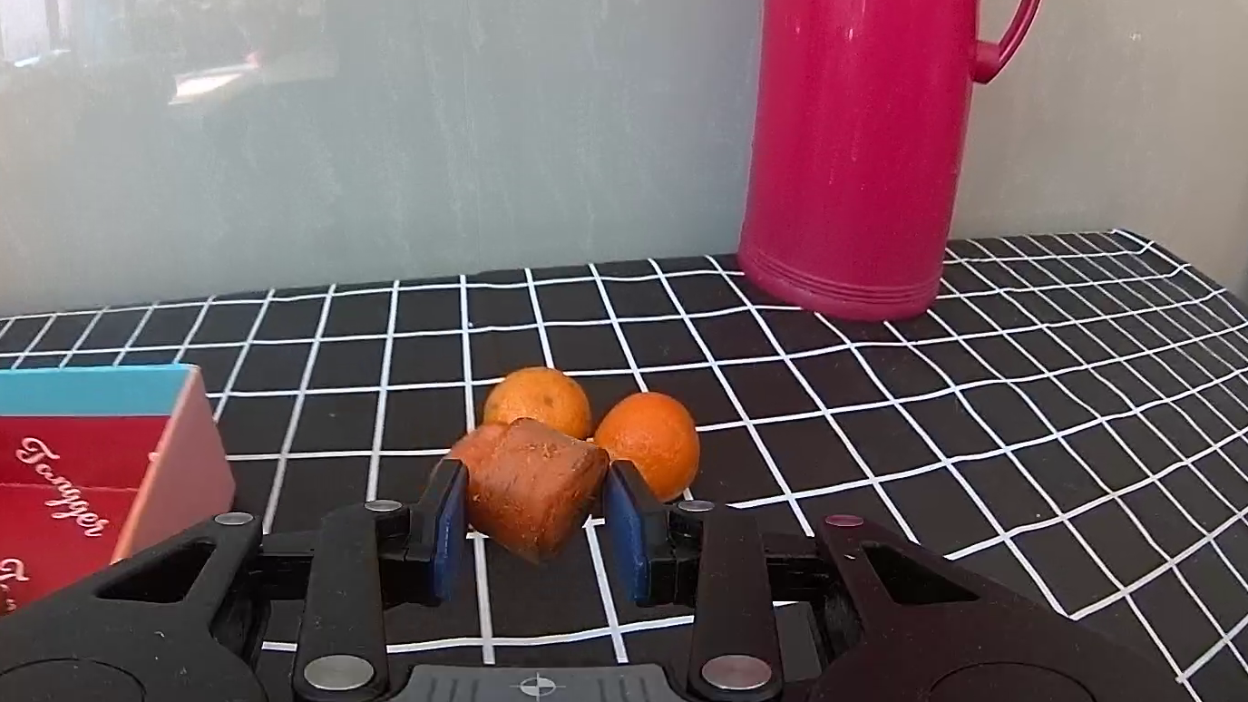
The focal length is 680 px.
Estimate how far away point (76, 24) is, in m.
0.33
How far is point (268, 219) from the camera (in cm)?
40.7
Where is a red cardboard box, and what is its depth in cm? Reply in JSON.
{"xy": [67, 471], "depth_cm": 22.2}
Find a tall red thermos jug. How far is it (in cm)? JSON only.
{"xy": [873, 57], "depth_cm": 29.6}
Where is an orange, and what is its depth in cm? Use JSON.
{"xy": [647, 430], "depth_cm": 22.2}
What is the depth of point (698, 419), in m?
0.28
